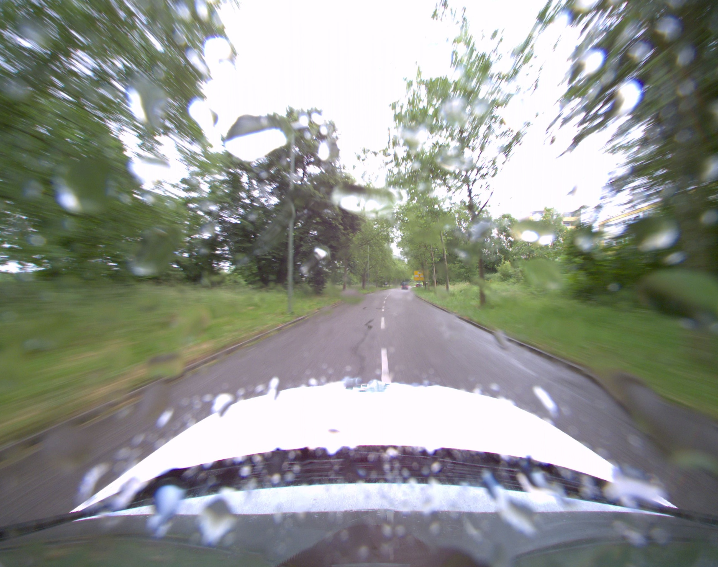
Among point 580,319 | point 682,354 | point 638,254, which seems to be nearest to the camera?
point 682,354

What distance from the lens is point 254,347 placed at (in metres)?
6.64

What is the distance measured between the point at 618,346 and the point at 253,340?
8.37m

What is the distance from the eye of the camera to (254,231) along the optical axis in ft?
66.4

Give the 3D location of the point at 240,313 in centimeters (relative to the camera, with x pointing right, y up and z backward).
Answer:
(-494, -124, -1073)

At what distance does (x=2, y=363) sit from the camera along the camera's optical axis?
4310mm

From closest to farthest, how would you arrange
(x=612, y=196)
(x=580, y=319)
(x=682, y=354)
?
(x=682, y=354)
(x=580, y=319)
(x=612, y=196)

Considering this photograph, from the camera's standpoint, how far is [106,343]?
5634 mm

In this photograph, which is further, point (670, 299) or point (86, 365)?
point (670, 299)

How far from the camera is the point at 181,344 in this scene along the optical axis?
5.61 metres

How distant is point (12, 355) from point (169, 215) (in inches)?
300

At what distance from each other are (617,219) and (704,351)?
328 inches

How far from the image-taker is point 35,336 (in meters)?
4.98

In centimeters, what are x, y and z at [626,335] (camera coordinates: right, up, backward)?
(607, -122, -621)

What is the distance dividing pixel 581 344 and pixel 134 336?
31.9ft

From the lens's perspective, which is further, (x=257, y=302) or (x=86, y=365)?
(x=257, y=302)

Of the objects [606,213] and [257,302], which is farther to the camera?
[257,302]

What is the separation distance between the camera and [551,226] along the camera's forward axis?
4375 centimetres

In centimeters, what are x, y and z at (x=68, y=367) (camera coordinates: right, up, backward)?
(-442, -126, -401)

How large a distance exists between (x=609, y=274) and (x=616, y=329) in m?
8.88

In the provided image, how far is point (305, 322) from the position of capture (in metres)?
10.4

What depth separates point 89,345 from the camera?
5.14m

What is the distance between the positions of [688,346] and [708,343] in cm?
106
